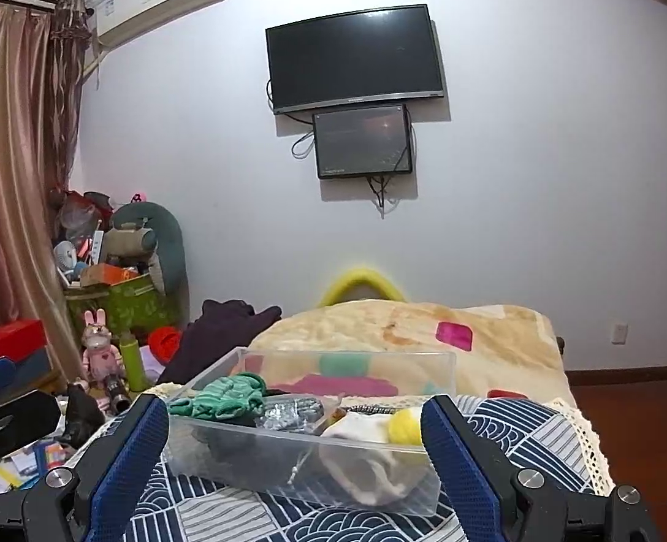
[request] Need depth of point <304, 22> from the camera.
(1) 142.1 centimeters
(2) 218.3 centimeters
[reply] 1
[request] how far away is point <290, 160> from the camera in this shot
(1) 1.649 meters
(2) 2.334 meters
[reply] 1
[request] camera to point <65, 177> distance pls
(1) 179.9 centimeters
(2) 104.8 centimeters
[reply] 1
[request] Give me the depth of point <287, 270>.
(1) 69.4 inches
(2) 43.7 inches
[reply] 1
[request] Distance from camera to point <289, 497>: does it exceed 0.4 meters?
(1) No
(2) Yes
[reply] 1
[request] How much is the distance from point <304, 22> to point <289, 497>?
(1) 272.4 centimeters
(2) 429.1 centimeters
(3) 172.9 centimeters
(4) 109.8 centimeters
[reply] 3
